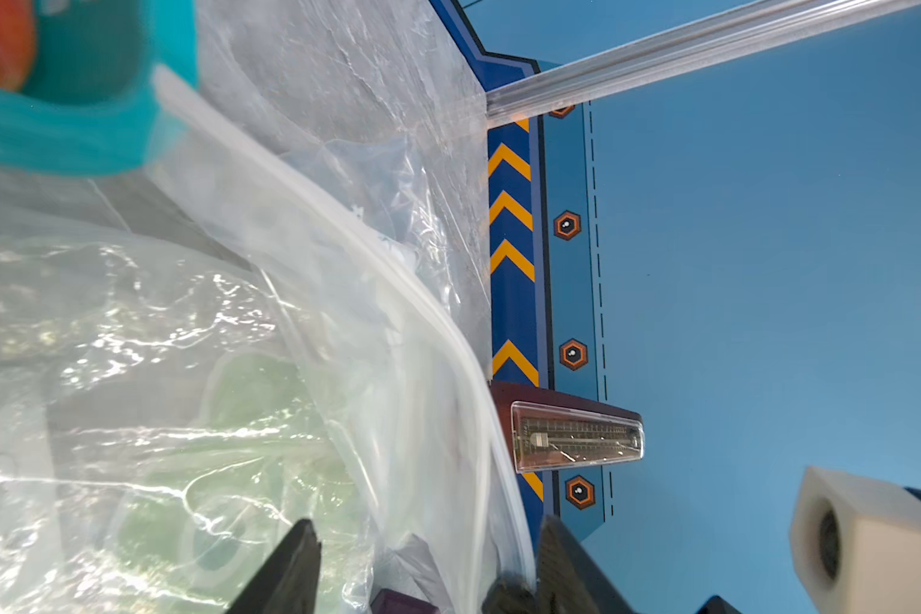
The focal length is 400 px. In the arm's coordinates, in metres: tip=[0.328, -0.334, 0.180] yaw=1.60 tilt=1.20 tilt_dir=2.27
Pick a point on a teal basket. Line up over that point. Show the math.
Teal basket: at (81, 123)
Where the gripper would land: (80, 469)
Gap right in the picture ≈ -0.051 m
Gap up in the picture ≈ 0.087 m
Picture right, in the arm's axes = (cos(yaw), sin(yaw)) = (cos(1.60), sin(1.60)) = (-0.029, 1.000)
Picture up, in the arm's axes = (-sin(yaw), cos(yaw)) = (-1.000, -0.029)
Move = gap right * picture right + gap up * picture up = -0.051 * (-0.029, 1.000) + 0.087 * (-1.000, -0.029) = (-0.086, -0.054) m
Goal = tip + move = (0.328, -0.334) + (-0.086, -0.054) = (0.242, -0.388) m
Distance to move = sqrt((-0.086)^2 + (-0.054)^2) = 0.102 m
Lined up already (within 0.02 m)? 0.102 >= 0.02, so no
